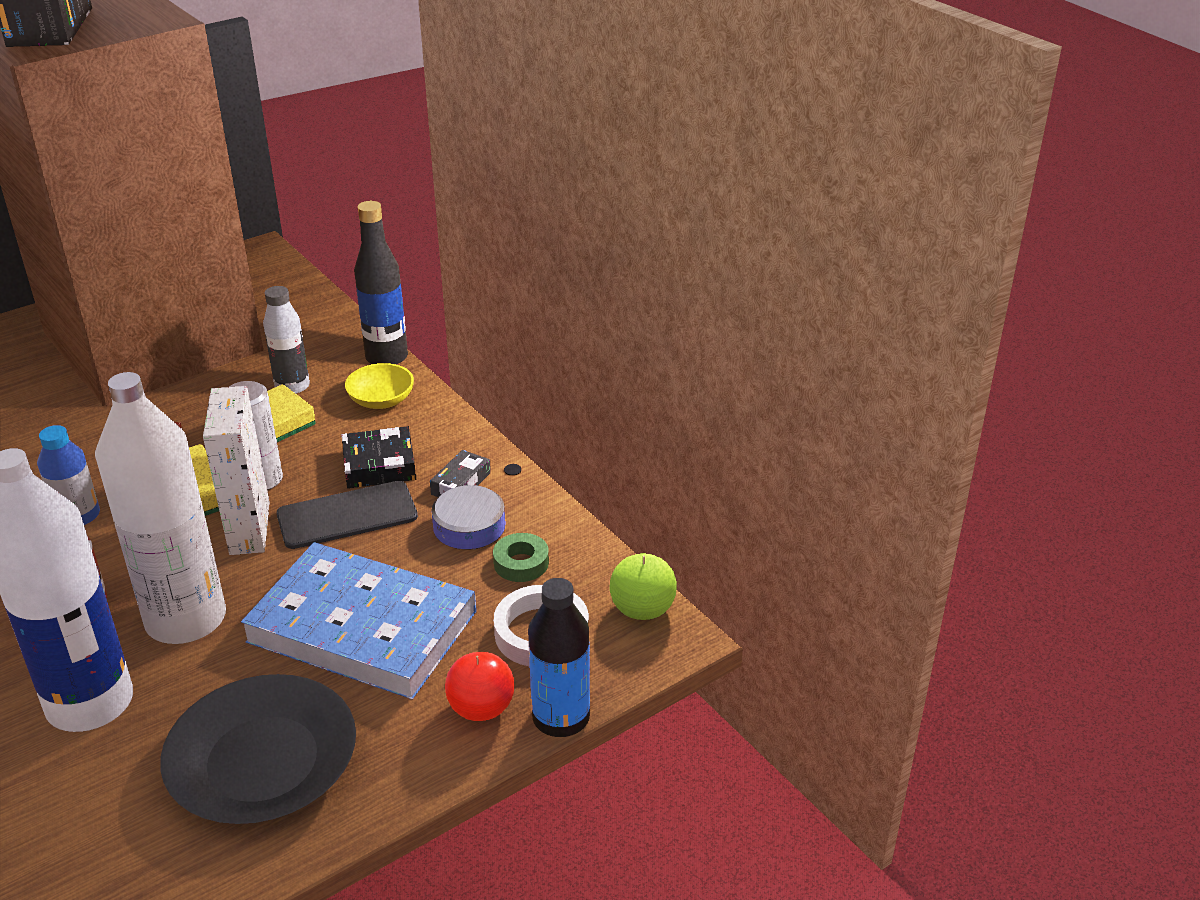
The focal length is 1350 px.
What's the camera's distance to the bottle at x=379, y=291? Don't use digits. Answer: one hundred eighty-one centimetres
As seen in the photo, which lies farther from the camera: the spot at x=633, y=428 or the plate at x=258, y=749? Answer: the spot at x=633, y=428
What is the distance between the camera and the box at x=237, y=469? Don't use digits. Answer: one hundred forty-nine centimetres
What's the range from the camera to the spot at x=993, y=647? Don't use digits. Answer: two hundred thirty-one centimetres
What distance separates the spot at x=611, y=511 from the camera? Don't use digits. Answer: two hundred twenty-five centimetres
Looking at this photo, what's the depth of the spot at x=1159, y=522? Don't use digits. Answer: two hundred fifty-eight centimetres
